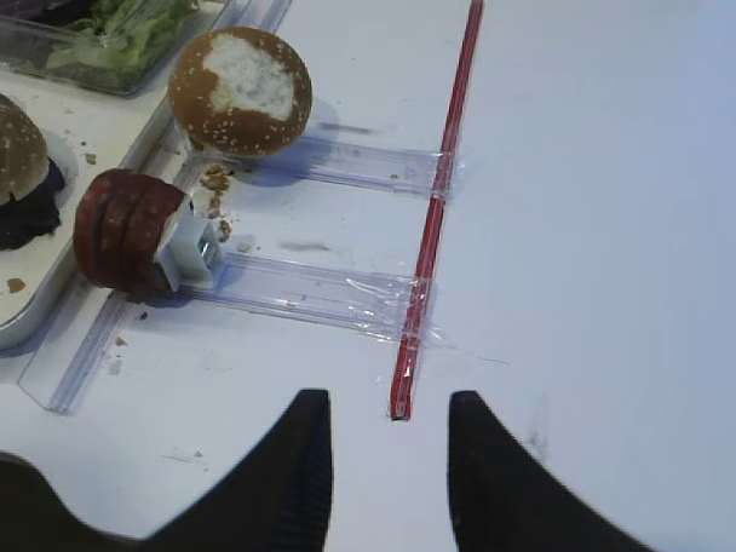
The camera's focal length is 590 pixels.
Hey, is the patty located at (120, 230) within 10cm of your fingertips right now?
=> no
